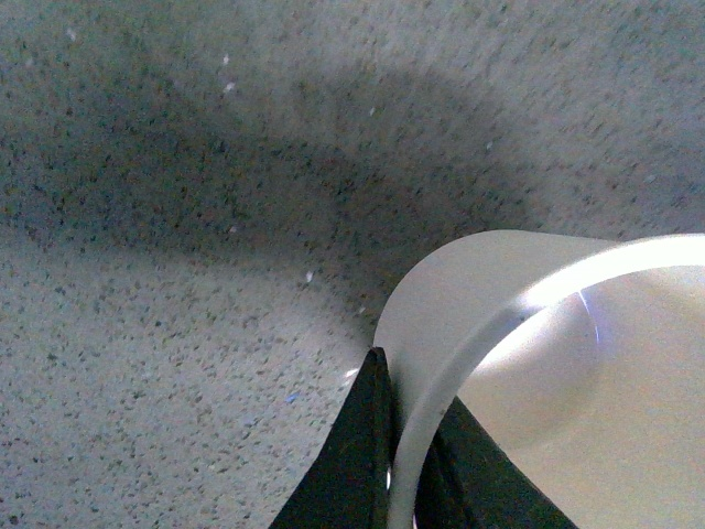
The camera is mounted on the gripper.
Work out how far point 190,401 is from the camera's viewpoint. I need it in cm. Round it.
17
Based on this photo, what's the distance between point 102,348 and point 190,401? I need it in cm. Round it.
4
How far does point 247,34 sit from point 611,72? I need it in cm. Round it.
15
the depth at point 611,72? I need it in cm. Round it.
18
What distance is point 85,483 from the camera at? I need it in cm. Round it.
17
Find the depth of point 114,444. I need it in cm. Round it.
17
